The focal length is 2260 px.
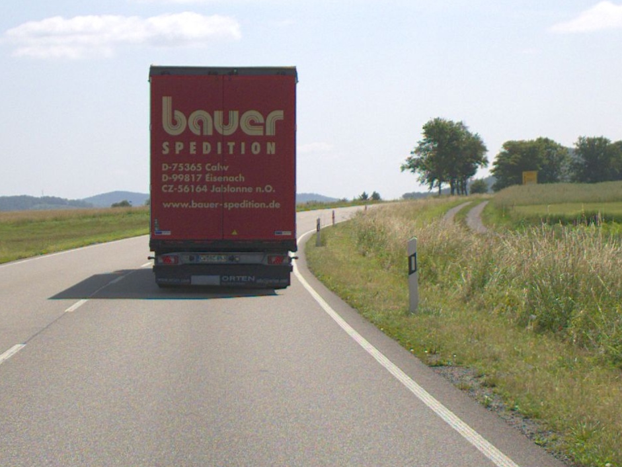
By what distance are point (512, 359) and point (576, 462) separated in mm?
8657

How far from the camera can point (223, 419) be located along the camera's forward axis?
16224 millimetres

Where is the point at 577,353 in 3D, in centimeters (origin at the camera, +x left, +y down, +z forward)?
(-284, 127, 2427)

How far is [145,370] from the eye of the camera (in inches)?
833

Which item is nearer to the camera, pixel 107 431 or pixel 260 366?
pixel 107 431

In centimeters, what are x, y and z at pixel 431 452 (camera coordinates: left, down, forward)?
(-77, 138, 1442)

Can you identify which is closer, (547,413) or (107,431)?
(107,431)

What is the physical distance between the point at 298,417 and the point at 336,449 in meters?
2.11

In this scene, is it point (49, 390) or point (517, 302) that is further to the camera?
point (517, 302)

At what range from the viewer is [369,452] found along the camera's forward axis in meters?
14.3

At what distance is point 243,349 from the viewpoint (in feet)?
79.4

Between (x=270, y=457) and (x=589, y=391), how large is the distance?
5.54 metres

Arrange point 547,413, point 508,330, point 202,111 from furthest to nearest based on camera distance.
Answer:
point 202,111, point 508,330, point 547,413

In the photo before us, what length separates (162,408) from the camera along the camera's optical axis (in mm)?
17147

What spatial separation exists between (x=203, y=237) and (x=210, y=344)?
13715 mm

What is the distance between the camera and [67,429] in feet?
50.8

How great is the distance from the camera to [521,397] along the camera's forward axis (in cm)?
1854

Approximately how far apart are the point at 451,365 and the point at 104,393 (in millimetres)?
4850

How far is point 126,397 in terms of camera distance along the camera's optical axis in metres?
18.1

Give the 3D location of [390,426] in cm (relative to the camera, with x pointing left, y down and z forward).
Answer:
(-56, 135, 1605)

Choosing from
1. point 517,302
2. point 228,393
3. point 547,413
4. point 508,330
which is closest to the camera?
point 547,413

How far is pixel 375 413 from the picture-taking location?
1704 cm

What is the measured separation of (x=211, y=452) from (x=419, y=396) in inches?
177
